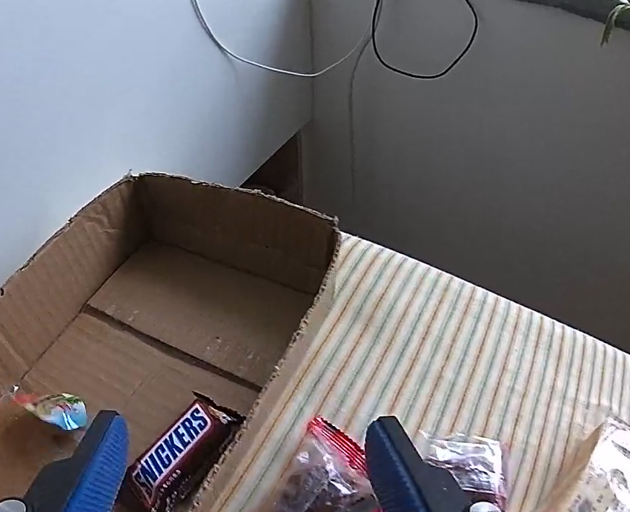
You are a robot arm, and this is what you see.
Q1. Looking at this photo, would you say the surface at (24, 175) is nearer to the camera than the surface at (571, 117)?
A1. Yes

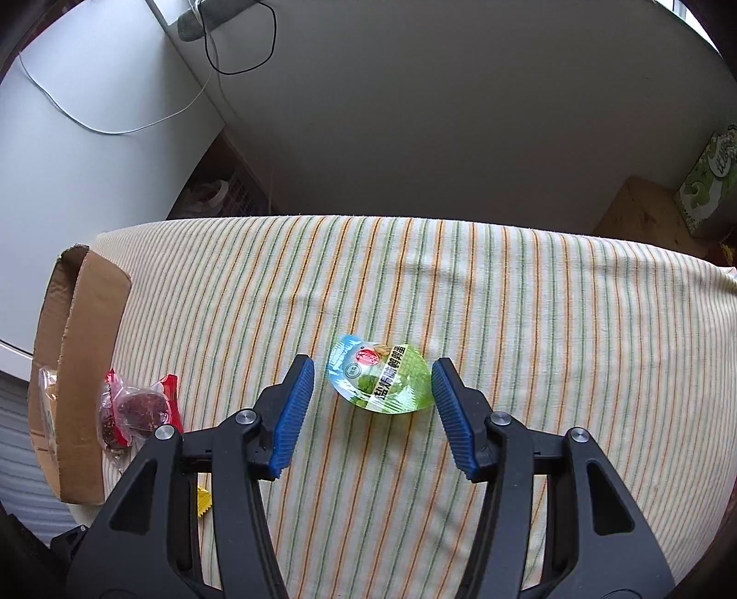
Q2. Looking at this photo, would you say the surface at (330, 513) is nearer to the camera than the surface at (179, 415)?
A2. Yes

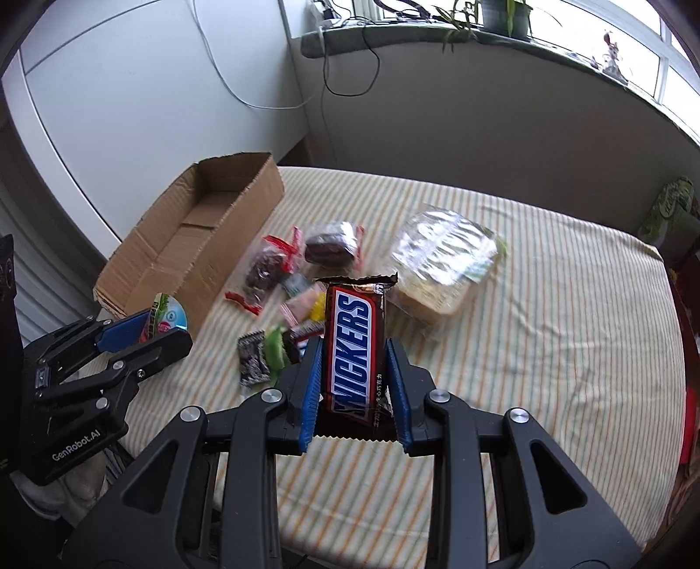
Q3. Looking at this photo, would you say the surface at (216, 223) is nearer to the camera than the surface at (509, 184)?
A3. Yes

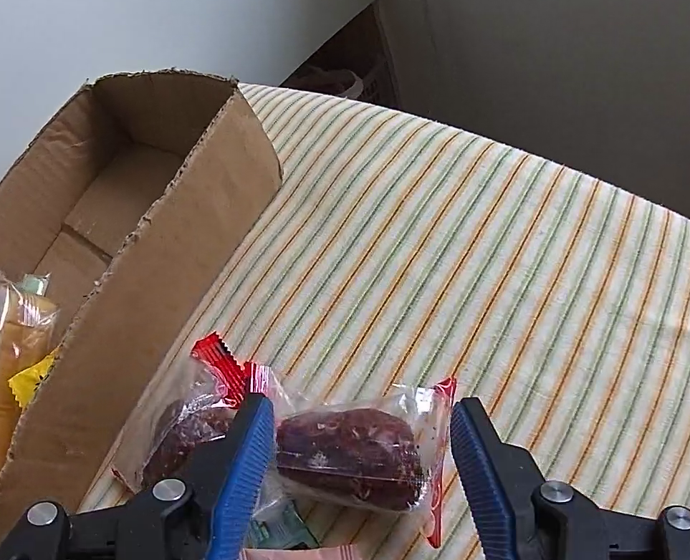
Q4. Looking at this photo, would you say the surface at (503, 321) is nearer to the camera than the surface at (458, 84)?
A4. Yes

